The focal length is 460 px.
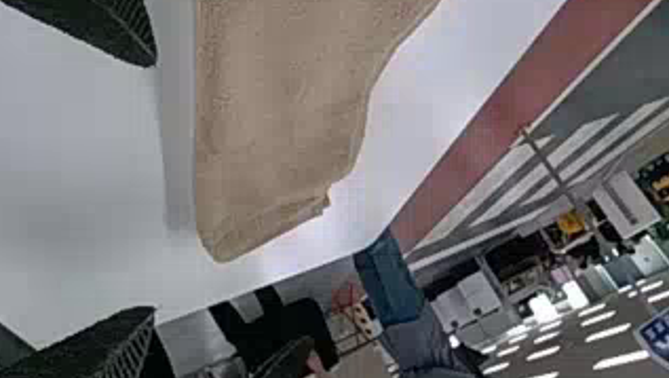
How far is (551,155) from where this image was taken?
15.510ft

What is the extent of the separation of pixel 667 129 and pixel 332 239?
23.569 ft

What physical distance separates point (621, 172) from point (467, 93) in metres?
7.639

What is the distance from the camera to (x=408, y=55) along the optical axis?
1.415ft

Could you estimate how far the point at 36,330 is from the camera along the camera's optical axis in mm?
591

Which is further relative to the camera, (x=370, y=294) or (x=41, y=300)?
(x=370, y=294)

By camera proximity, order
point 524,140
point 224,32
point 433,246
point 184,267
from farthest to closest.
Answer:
point 433,246 → point 524,140 → point 184,267 → point 224,32

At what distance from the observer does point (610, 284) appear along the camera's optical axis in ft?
31.944

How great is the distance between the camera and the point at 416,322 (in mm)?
2425

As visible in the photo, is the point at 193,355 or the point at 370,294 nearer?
the point at 370,294

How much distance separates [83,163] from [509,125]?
131.71 inches

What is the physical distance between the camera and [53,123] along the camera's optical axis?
320mm

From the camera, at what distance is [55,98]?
301 mm

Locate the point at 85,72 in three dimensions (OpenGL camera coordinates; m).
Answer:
(-0.160, 0.075, -0.294)

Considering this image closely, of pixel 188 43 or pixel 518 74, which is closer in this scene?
pixel 188 43

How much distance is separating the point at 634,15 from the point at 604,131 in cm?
257.4

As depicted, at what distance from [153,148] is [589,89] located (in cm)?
378.7

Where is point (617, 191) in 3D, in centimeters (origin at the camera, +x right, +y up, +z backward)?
(428.1, -3.1, -682.3)

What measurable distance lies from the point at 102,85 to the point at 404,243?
5.033 metres

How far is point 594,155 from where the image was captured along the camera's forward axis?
5631 mm

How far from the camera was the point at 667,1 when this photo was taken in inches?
104.71

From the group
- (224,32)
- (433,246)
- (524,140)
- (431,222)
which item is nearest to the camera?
(224,32)

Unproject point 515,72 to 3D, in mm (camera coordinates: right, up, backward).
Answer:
(1033, 662, -2577)
